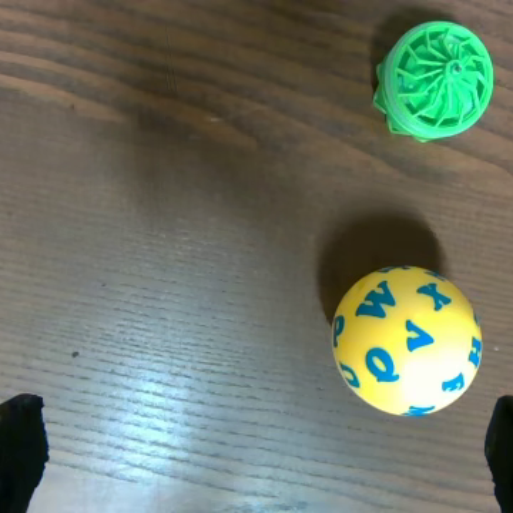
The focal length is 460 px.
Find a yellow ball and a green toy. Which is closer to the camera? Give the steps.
Yellow ball: at (406, 332), depth ≈ 18.2 cm
Green toy: at (435, 71), depth ≈ 20.5 cm
Depths: 18.2 < 20.5
Closer to the camera: yellow ball
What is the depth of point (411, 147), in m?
0.236
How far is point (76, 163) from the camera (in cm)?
22.0
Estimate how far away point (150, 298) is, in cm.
23.0
